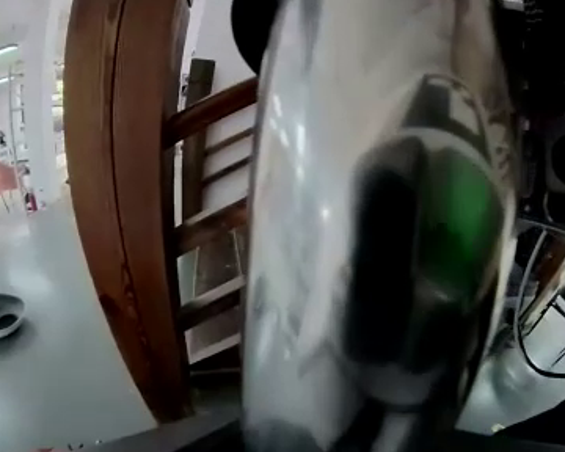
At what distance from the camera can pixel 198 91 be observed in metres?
1.512

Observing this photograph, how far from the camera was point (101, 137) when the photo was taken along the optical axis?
12.23 inches

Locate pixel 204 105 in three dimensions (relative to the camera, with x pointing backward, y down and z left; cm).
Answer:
(-37.8, -19.8, 12.4)

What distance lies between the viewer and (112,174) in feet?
1.106

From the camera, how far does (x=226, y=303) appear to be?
566mm

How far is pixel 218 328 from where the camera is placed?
2.894 ft

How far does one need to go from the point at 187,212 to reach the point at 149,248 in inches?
58.64

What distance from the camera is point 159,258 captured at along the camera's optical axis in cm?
41.6

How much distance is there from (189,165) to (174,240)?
53.88 inches

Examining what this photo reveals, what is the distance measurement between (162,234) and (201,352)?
0.622 metres

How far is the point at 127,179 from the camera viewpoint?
1.144 feet

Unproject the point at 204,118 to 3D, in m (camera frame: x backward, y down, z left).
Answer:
(-0.382, -0.178, 0.124)

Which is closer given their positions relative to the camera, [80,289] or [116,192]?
[116,192]

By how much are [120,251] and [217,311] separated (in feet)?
0.938

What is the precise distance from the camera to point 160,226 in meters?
0.395

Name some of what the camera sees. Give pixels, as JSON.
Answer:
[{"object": "chrome vacuum wand", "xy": [360, 167]}]

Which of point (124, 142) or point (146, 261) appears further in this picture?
point (146, 261)

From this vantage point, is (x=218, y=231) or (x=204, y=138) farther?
(x=204, y=138)
